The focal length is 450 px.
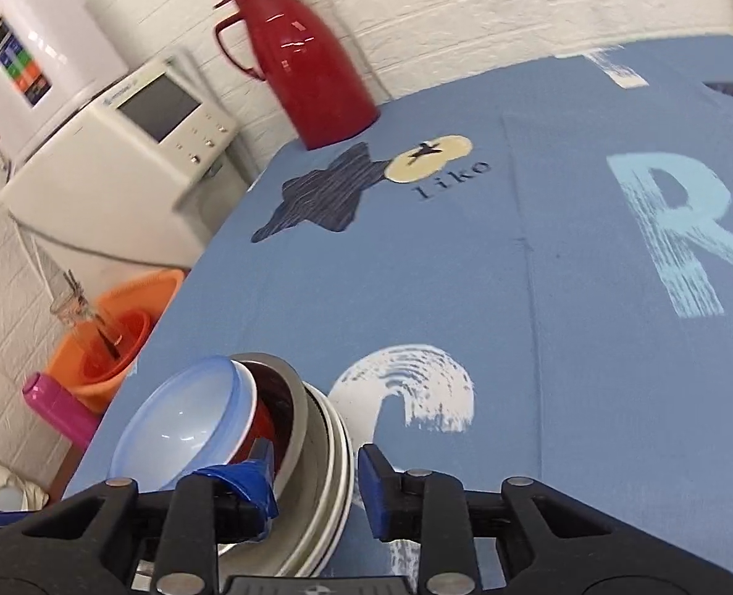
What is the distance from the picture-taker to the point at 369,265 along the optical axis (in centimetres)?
40.4

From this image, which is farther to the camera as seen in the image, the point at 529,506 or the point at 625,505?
the point at 625,505

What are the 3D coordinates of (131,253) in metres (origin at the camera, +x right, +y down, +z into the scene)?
(-0.441, -0.090, 0.790)

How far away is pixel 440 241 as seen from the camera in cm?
38.6

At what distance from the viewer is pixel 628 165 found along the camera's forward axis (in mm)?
353

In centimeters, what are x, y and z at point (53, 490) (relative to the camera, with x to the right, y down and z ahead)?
(-60.0, 36.6, 68.1)

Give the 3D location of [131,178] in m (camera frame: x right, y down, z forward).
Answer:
(-0.376, -0.202, 0.665)

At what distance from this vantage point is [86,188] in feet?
2.256

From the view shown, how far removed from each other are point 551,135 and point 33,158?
821 millimetres

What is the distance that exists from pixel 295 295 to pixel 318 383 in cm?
12.0

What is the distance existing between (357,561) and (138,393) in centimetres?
31.3

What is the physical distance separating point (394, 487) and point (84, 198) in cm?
82.3

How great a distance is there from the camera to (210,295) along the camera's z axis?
0.502 m

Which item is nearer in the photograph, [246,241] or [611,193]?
[611,193]

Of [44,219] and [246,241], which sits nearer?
[246,241]

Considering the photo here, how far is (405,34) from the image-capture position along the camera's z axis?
66.9 centimetres

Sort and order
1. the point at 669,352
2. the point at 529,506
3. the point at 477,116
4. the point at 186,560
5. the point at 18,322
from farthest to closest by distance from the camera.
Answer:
1. the point at 18,322
2. the point at 477,116
3. the point at 669,352
4. the point at 529,506
5. the point at 186,560

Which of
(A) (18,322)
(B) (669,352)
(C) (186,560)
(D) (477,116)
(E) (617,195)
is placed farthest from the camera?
(A) (18,322)

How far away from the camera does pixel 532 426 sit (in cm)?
22.9

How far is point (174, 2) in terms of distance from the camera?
2.157ft

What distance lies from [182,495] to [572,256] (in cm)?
30.1

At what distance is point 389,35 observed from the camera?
2.209 ft

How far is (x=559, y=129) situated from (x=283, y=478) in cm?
44.2
